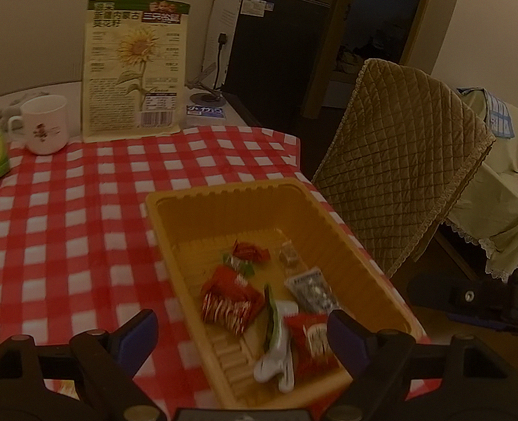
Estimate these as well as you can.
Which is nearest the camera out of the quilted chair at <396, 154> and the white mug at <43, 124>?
the white mug

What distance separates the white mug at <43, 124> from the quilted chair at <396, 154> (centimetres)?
82.0 cm

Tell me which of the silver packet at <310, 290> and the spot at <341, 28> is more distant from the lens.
the spot at <341, 28>

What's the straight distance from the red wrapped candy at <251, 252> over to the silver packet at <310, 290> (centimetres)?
8.6 cm

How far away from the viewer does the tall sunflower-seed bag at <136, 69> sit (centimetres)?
56.5 cm

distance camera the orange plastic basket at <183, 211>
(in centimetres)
41.1 cm

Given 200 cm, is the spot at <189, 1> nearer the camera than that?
yes

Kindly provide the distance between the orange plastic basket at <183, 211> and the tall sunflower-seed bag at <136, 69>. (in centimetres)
33.0 cm

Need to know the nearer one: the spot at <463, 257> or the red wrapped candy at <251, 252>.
the red wrapped candy at <251, 252>

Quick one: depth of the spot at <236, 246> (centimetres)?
42.1 cm

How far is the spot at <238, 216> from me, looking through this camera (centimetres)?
45.2 cm

